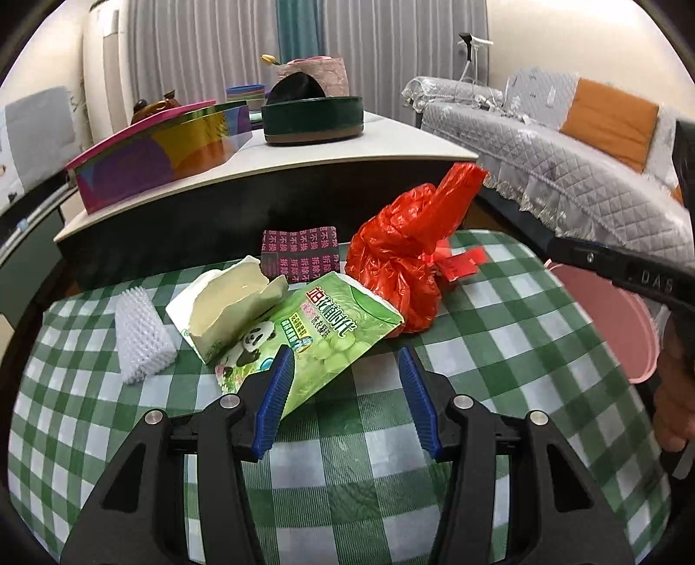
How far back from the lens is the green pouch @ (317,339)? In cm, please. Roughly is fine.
Approximately 15 cm
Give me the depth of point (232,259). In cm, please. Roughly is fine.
Approximately 29 cm
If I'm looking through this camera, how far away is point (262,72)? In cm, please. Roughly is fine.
Approximately 144 cm
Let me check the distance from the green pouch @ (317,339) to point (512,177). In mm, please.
Approximately 952 mm
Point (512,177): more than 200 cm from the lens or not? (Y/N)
N
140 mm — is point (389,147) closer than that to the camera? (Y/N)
N
